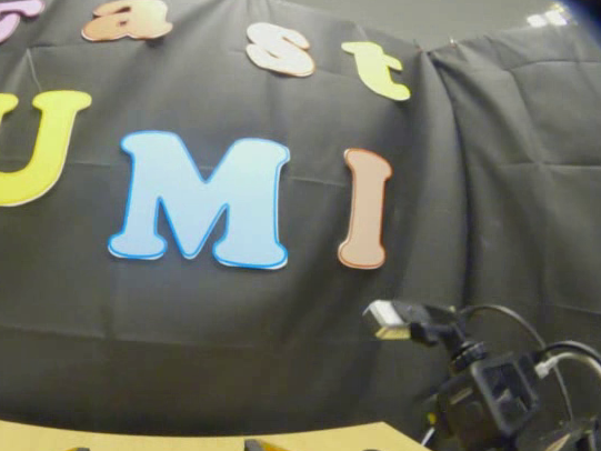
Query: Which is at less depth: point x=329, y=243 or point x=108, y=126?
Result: point x=108, y=126
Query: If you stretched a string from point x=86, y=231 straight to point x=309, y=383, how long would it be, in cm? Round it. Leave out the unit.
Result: 70
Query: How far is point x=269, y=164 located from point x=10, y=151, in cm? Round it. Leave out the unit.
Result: 65
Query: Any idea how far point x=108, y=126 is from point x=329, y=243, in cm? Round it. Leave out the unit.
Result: 64
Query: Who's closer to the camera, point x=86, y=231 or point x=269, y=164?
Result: point x=86, y=231
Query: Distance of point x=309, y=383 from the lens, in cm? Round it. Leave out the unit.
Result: 84
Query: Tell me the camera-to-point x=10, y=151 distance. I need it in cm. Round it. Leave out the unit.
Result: 64
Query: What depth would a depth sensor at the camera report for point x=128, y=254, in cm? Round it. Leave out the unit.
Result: 71
